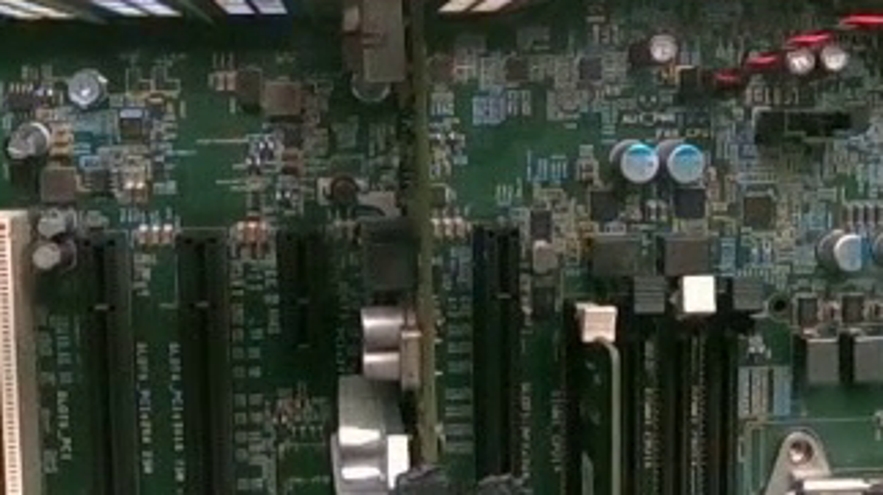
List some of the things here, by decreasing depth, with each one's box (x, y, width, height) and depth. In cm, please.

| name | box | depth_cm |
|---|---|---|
| blue capacitor | [659, 139, 46, 47] | 22.4 |
| black memory slot | [473, 224, 49, 255] | 22.3 |

